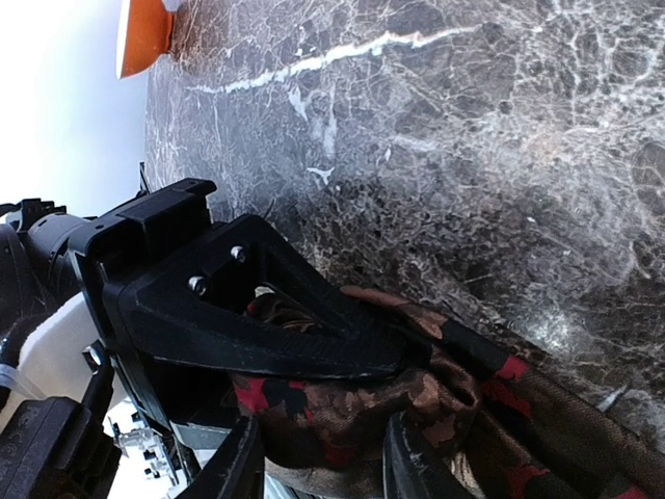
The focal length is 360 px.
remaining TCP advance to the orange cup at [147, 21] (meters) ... 0.306
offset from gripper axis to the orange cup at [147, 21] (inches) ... left: 7.4, up: 7.1
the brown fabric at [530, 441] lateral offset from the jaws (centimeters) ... right: 5.4
